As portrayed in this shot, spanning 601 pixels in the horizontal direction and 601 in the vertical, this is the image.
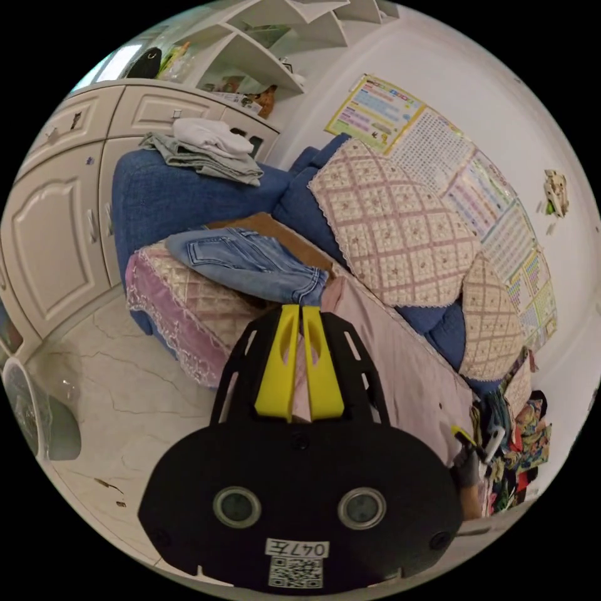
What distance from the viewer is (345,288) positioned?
32.15 inches

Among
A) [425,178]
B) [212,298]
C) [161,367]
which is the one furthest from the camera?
[425,178]

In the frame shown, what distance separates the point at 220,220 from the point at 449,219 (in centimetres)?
125.5

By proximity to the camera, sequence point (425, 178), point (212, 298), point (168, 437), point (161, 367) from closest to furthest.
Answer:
point (212, 298) → point (168, 437) → point (161, 367) → point (425, 178)

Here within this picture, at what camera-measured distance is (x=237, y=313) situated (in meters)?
0.442

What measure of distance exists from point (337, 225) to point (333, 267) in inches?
8.93

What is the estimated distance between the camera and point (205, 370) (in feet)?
1.373

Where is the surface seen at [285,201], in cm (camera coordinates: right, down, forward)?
(-9.5, -59.3, 90.4)

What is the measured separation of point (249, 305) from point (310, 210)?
68.2cm

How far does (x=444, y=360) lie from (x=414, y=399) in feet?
2.599

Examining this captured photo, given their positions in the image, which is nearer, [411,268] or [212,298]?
[212,298]

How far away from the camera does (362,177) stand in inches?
31.82

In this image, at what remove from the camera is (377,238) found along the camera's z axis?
2.821 feet

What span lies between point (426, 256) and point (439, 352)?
28.05 inches

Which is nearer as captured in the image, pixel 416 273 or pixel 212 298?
pixel 212 298

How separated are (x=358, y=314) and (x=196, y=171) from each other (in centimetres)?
77.4

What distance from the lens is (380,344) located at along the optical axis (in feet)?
2.190

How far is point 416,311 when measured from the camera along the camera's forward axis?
94.3 cm

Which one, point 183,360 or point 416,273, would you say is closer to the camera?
point 183,360

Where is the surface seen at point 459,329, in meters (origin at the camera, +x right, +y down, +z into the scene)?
(1.094, 0.165, 0.927)

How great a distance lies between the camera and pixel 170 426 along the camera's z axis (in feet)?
2.059

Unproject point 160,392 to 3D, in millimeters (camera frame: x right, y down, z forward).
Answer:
(-772, 470, 700)

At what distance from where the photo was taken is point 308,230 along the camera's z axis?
921 millimetres
